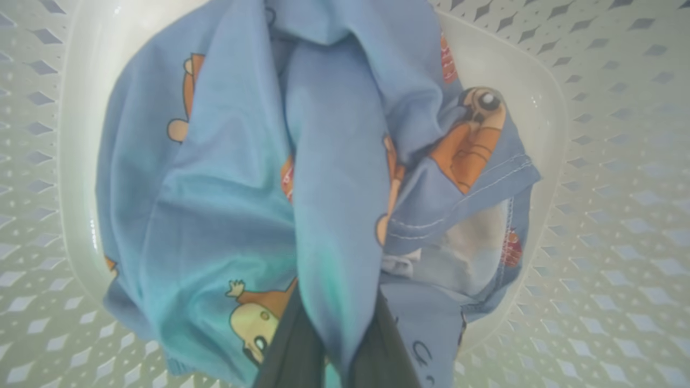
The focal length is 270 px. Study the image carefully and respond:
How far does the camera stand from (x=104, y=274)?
138 mm

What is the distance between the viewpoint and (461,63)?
0.133 meters

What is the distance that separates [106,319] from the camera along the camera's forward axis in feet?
0.405

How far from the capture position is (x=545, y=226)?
14.0 cm

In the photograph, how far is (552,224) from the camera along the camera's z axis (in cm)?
13.6

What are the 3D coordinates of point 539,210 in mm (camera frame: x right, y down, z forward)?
(108, 12, 141)

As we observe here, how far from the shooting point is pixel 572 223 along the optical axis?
0.126 metres

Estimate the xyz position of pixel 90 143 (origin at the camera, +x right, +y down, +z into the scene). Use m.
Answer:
(-0.133, -0.024, 0.133)

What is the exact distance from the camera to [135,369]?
11.1 cm

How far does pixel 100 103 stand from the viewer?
13.1 centimetres

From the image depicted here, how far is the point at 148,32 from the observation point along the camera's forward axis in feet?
0.416

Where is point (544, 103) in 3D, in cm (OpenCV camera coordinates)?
(10.3, -4.4, 13.0)
